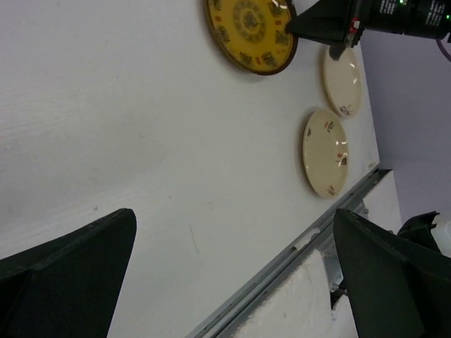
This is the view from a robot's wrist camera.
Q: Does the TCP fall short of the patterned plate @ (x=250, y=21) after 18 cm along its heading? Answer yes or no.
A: Yes.
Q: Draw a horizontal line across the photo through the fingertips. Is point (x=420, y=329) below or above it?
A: Point (x=420, y=329) appears below the fingertips in the photo.
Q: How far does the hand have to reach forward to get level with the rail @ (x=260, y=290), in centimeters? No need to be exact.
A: 8 cm in the pointing direction.
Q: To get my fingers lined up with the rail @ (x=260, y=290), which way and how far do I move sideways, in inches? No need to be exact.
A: Close to 1 in right.
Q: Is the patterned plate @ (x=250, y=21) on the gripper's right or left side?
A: Right for the patterned plate @ (x=250, y=21).
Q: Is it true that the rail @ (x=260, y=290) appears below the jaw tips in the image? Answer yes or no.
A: Yes.
